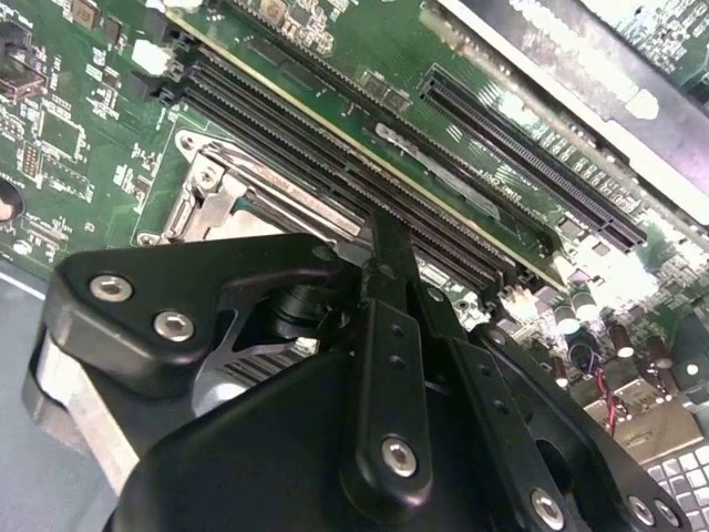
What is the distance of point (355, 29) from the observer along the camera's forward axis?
0.132 m

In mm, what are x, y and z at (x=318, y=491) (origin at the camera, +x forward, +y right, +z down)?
(62, -5, 32)

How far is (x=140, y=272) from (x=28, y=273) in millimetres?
192

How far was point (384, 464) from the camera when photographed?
0.205ft

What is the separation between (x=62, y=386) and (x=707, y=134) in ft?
0.372

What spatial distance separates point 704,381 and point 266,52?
0.191 metres

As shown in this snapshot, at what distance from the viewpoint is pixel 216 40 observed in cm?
11.2

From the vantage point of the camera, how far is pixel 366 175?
155mm

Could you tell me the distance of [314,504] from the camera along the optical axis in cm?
6.0

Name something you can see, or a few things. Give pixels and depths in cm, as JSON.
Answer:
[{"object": "linkage", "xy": [382, 367], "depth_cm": 8.1}]

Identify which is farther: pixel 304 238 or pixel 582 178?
pixel 582 178

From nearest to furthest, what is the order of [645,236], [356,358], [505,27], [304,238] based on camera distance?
1. [505,27]
2. [356,358]
3. [304,238]
4. [645,236]

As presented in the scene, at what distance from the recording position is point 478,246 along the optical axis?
6.54 inches

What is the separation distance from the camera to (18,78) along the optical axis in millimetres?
152

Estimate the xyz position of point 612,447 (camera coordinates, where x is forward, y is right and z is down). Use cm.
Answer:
(9.3, 5.6, 4.0)

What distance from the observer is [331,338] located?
111 mm

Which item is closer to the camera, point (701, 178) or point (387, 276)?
point (701, 178)

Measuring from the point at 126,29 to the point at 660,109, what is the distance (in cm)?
15.4
